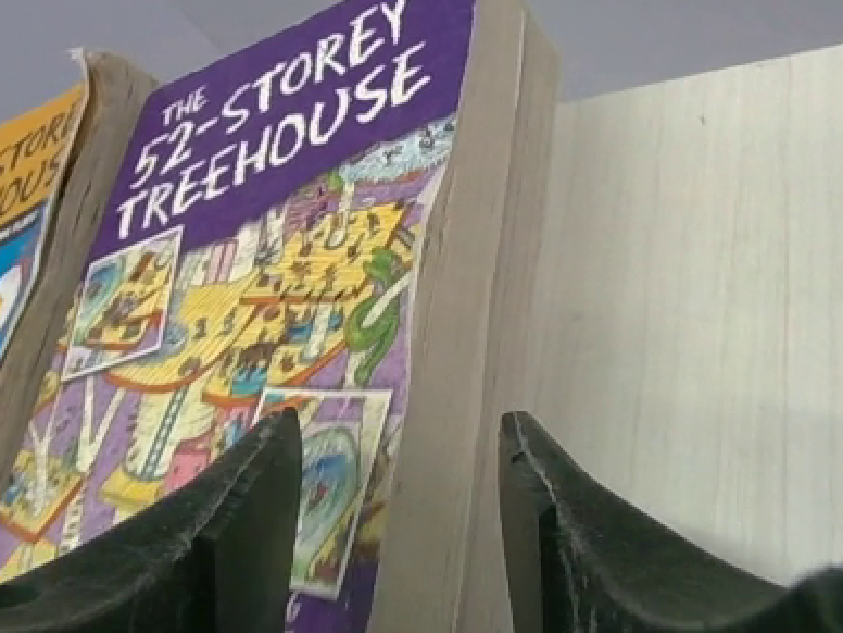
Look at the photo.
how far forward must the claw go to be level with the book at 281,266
around 5.8 cm
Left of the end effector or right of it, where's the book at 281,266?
left
